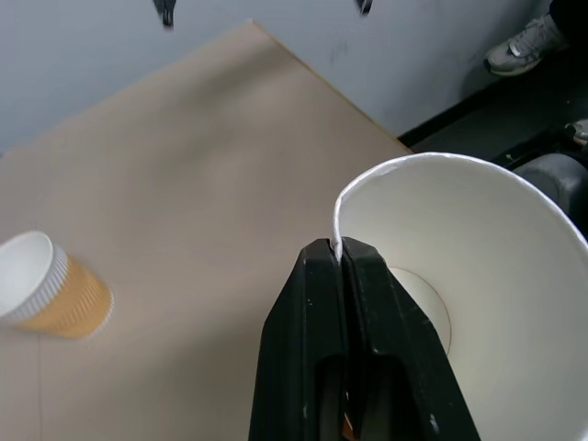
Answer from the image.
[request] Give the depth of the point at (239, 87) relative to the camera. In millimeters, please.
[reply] 448 millimeters
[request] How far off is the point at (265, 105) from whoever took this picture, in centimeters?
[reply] 41.8 centimeters
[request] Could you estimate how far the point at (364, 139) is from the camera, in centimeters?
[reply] 35.3 centimeters
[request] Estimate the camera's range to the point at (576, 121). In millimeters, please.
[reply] 915 millimeters
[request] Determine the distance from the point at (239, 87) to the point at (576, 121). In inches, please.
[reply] 36.4 inches
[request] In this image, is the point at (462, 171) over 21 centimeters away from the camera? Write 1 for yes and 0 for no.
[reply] 0
